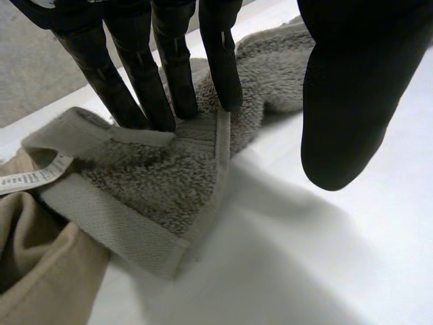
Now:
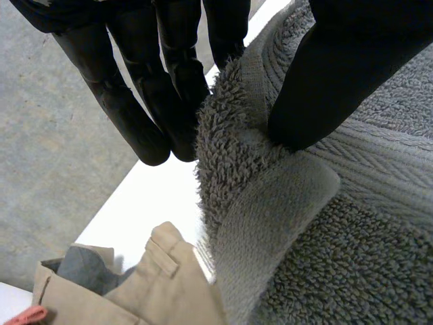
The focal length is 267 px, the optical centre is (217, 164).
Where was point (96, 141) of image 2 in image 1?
[33, 55]
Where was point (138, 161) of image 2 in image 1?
[71, 93]
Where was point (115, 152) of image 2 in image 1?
[50, 74]
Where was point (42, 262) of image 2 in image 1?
out of view
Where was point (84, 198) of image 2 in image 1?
out of view
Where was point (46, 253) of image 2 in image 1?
out of view
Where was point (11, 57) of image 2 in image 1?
out of view
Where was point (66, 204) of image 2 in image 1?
out of view
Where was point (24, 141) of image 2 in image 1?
out of view
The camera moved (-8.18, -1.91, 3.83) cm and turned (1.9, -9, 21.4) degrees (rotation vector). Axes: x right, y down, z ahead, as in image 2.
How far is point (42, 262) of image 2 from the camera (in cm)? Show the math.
Match in image 1: out of view, so can't triangulate
Depth by eye ≈ 29.4 cm
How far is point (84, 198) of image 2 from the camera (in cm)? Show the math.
Match in image 1: out of view, so can't triangulate
Depth by eye ≈ 54.1 cm
